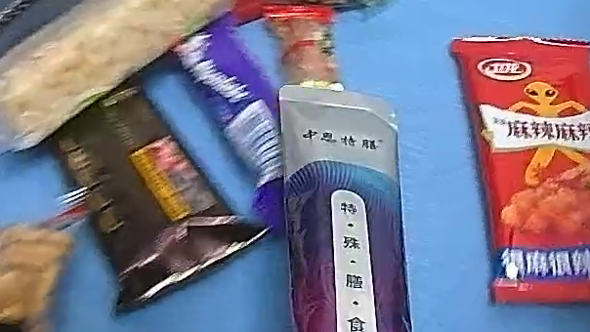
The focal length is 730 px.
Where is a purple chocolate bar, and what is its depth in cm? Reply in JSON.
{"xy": [231, 95], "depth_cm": 26.9}
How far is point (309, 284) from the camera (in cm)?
15.8
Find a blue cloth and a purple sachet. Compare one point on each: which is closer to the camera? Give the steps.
Blue cloth: at (563, 26), depth: about 34.7 cm
Purple sachet: at (353, 280), depth: about 15.7 cm
Comparison: 15.7 < 34.7
Closer: purple sachet
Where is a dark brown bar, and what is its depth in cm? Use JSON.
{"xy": [152, 192], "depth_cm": 24.1}
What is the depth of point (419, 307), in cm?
23.7
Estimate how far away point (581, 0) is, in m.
0.363
